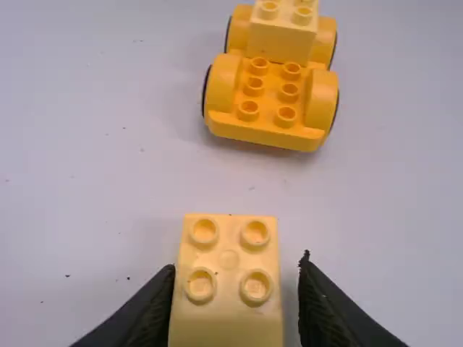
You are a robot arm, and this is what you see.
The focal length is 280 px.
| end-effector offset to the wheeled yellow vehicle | 14 mm to the right; 50 mm up; 60 mm forward |
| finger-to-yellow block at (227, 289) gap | 15 mm |
